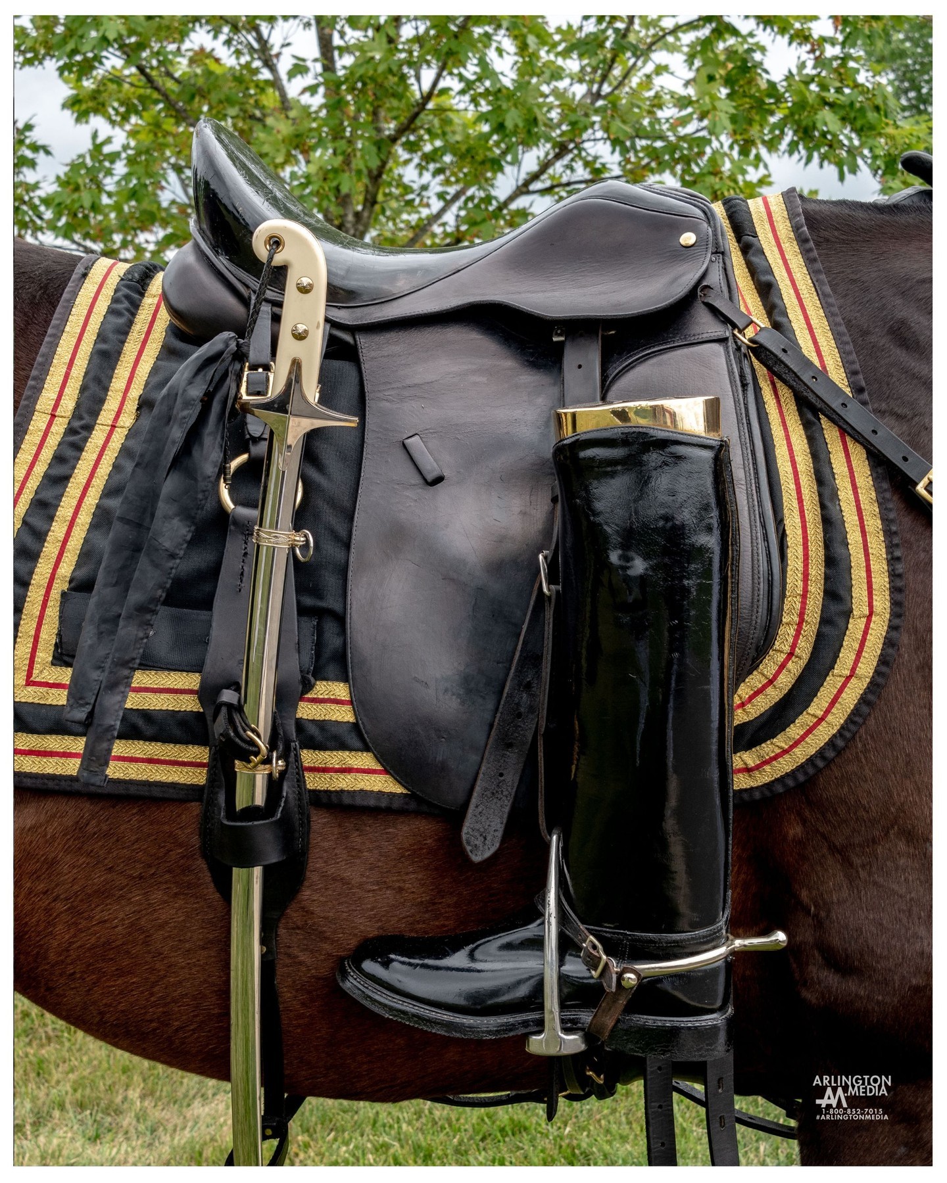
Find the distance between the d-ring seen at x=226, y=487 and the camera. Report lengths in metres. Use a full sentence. The distance from the camera to the d-ring seen at x=226, y=487 comes out to 1.068 m.
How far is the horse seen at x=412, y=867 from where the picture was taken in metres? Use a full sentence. Looking through the camera, the horse seen at x=412, y=867 is about 1.088 m away.
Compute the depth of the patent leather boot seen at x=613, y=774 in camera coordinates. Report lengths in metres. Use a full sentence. The patent leather boot seen at x=613, y=774 has a depth from the camera of 1.024 m.
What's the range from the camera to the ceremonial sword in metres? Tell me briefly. The depth of the ceremonial sword is 1.017 m.
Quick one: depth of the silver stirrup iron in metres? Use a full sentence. The distance between the lens and the silver stirrup iron is 1.029 m.
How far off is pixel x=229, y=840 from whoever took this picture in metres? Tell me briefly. The z-distance from the camera to pixel x=229, y=840 is 1.029 m.
